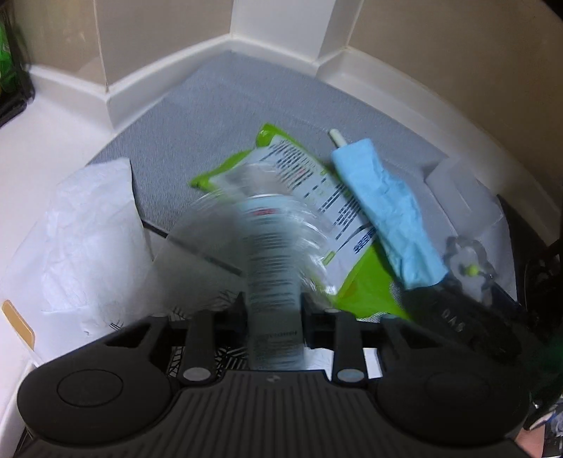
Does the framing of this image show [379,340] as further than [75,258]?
No

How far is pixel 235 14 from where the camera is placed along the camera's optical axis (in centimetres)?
28.8

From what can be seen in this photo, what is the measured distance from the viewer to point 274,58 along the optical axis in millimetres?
321

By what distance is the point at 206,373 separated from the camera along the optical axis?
6.1 cm

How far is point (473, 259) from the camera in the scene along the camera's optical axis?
24.7 centimetres

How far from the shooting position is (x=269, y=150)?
0.767ft

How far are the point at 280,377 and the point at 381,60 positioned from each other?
50.7cm

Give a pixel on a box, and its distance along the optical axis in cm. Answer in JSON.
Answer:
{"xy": [273, 282], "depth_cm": 13.0}

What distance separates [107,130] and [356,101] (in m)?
0.326

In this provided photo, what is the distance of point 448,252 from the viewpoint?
0.804 ft

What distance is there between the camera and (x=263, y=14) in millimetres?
278

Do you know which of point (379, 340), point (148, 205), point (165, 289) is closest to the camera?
point (379, 340)

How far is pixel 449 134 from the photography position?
0.390m

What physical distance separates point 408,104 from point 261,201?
0.418 metres

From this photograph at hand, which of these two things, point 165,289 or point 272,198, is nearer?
point 272,198

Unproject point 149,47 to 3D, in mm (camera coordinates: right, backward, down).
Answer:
(-147, -218, -216)

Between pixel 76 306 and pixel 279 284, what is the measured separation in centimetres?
15.0

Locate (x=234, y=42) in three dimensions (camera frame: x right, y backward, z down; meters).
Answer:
(-0.064, -0.317, -0.294)
